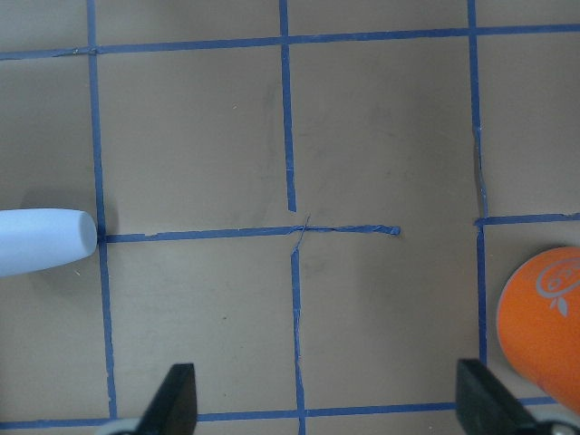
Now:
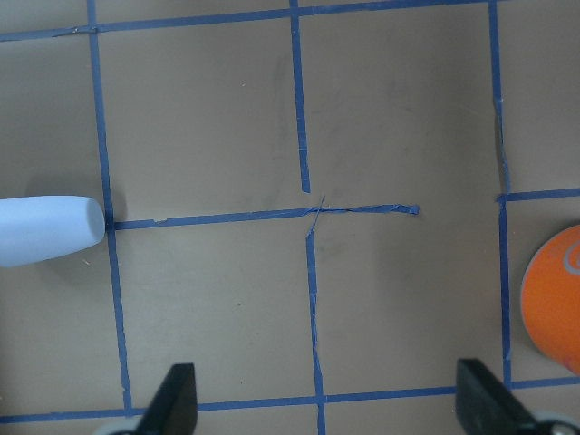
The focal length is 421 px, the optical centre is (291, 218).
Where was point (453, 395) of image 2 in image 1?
[431, 411]
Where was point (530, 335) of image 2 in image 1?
[505, 355]
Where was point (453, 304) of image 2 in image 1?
[432, 322]
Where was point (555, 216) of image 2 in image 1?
[531, 240]
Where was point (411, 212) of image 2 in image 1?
[393, 233]
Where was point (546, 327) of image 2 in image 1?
[518, 347]
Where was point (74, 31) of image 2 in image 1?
[75, 52]
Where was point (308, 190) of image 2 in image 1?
[294, 209]
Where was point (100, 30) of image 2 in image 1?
[99, 51]
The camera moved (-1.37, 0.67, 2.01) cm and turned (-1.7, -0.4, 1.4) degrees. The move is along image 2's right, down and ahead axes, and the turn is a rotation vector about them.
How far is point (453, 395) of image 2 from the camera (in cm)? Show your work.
Match in image 1: (431, 411)
Lens distortion: small
Corrected for the turn = (431, 411) rotated by (1.7, 0.4, -1.4) degrees = (437, 393)
Disparity in x = 437 − 453 = -16 px
Pixels from centre = 437 − 291 = 146 px
Depth = (focal length × move right − pixels from centre × move ahead) / disparity = (421 × (-1.37) − 146 × 2.01) / (-16) = (-576.77 − 293.46) / (-16) = -870.23 / (-16) = 54.4 cm
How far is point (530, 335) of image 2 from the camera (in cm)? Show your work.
Match in image 1: (505, 355)
Lens distortion: small
Corrected for the turn = (505, 355) rotated by (1.7, 0.4, -1.4) degrees = (510, 337)
Disparity in x = 510 − 530 = -20 px
Pixels from centre = 510 − 291 = 219 px
Depth = (focal length × move right − pixels from centre × move ahead) / disparity = (421 × (-1.37) − 219 × 2.01) / (-20) = (-576.77 − 440.19) / (-20) = -1016.96 / (-20) = 50.8 cm
